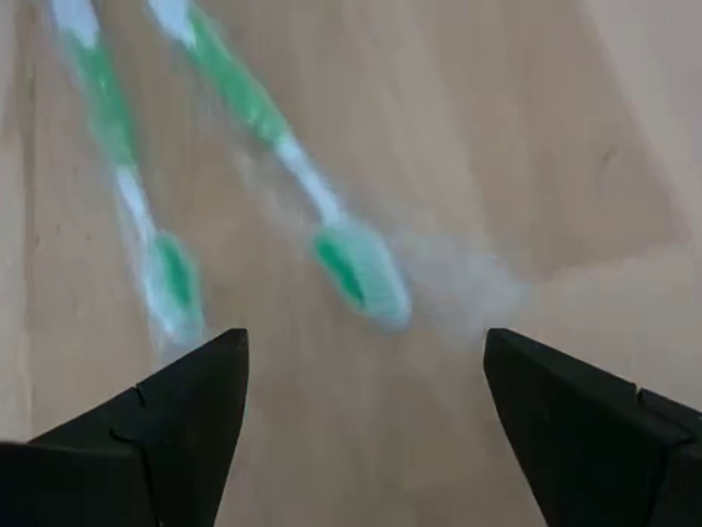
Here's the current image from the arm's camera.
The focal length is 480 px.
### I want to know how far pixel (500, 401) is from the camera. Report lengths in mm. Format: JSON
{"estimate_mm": 100}

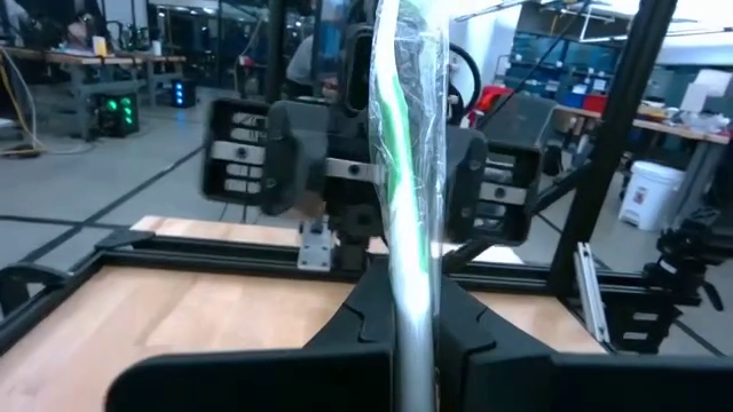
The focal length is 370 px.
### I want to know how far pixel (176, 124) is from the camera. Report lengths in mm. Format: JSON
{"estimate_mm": 5064}

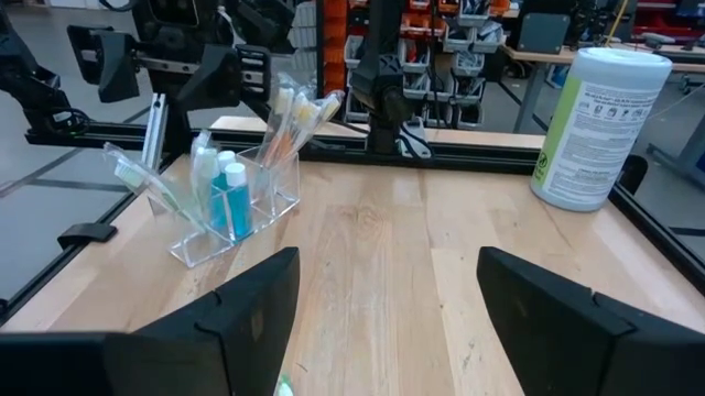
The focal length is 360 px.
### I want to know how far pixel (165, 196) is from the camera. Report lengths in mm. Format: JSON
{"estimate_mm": 341}

